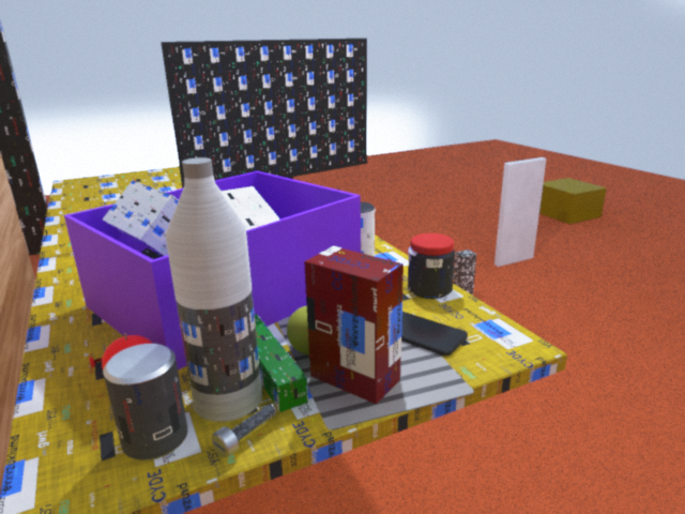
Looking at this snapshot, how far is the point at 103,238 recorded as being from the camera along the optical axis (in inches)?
29.54

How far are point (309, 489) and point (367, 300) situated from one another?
1110 mm

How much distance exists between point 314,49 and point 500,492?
1319mm

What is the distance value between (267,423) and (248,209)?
1.442 feet

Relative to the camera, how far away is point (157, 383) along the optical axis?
0.54 m

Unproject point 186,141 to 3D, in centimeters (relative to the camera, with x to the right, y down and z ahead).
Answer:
(-35.1, -25.9, 115.4)

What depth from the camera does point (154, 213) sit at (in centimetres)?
77.6

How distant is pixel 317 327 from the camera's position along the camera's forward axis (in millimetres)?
665

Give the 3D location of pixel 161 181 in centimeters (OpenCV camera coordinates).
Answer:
(-61.9, -25.8, 174.8)

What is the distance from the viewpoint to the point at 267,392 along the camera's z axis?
2.215ft

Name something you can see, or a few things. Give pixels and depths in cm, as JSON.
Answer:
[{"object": "box", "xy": [279, 371], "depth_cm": 65.1}, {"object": "bolt", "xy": [230, 437], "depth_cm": 56.3}, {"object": "phone", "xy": [431, 334], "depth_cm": 78.5}]

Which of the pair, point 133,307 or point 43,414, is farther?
point 133,307

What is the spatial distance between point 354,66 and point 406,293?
708mm

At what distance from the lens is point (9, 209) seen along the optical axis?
1.66 metres

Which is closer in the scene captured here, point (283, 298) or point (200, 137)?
point (283, 298)

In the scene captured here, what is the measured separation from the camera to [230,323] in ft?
1.91

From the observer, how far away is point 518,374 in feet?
2.33

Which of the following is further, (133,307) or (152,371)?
(133,307)
